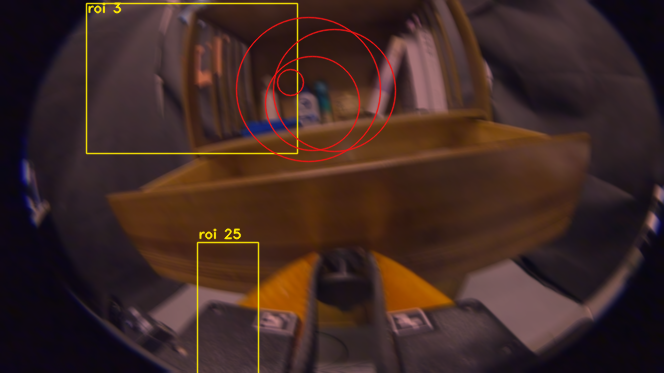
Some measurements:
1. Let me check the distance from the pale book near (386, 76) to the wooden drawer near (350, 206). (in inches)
17.3 in
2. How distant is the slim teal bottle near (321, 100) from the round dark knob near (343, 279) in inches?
24.0 in
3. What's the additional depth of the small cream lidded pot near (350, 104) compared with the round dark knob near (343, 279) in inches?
17.4 in
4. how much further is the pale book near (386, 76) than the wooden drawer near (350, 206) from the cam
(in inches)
11.6 in
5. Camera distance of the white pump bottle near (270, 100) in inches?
23.3 in
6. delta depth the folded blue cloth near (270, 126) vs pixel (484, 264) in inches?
14.4 in
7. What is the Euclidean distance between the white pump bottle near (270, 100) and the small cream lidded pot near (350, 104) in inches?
9.8 in
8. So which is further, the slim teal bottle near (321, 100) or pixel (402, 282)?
The slim teal bottle near (321, 100)
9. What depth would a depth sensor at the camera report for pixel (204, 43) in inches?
29.2 in
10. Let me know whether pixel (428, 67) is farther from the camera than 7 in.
Yes
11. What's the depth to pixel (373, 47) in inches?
21.8 in
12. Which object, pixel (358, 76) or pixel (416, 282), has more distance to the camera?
Pixel (358, 76)
